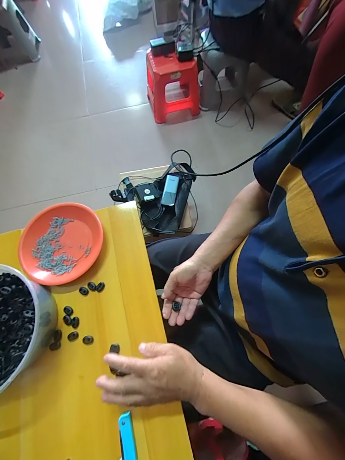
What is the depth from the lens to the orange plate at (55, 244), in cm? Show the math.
Edges: (18, 245), (102, 245)
Actual size across the view ≈ 19.9 cm
Size in the image = 102 - 18 = 84 px
Focal length ≈ 190 px
Depth = focal length * actual size / size in the image = 190 * 19.9 / 84 = 45.0 cm
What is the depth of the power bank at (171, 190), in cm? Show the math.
Edges: (173, 175), (167, 206)
Actual size across the view ≈ 12.4 cm
Size in the image = sqrt((173 - 167)^2 + (206 - 175)^2) = 32 px
Depth = focal length * actual size / size in the image = 190 * 12.4 / 32 = 73.6 cm
